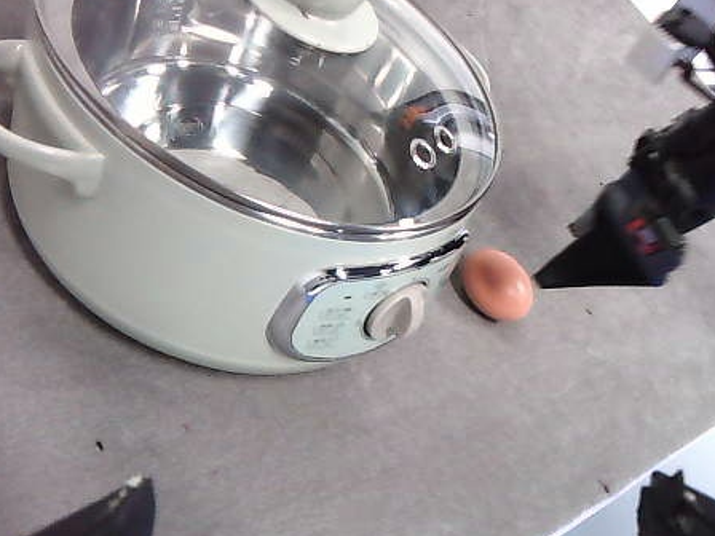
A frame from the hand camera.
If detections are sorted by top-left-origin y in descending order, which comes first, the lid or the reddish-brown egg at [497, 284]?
the reddish-brown egg

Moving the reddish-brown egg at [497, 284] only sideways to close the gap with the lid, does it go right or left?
left

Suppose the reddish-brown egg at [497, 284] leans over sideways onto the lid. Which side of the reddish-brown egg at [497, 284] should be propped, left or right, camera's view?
left

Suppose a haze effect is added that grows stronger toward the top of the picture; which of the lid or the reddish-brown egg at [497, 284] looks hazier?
the lid

